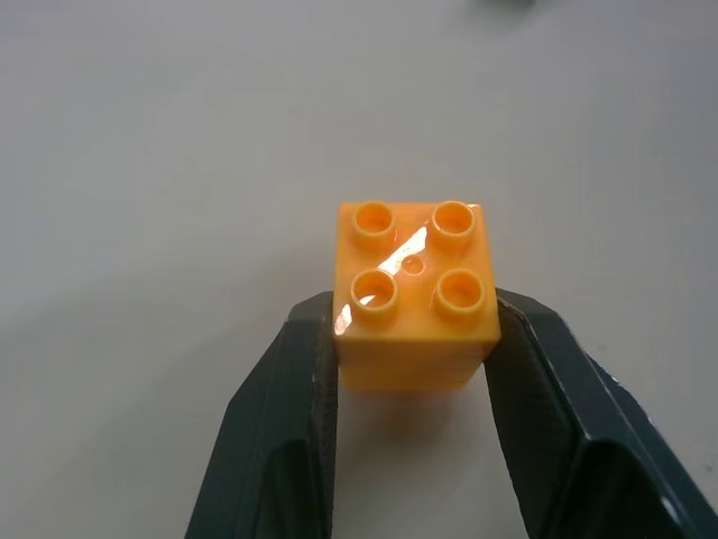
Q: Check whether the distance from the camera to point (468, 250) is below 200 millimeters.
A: yes
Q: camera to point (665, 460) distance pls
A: I'd say 57 millimeters.
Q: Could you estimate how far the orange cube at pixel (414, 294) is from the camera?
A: About 85 millimeters from the camera.
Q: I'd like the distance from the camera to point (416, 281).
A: I'd estimate 86 millimeters.
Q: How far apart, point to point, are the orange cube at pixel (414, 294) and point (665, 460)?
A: Roughly 45 millimeters.
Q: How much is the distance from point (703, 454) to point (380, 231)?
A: I'd say 88 millimeters.
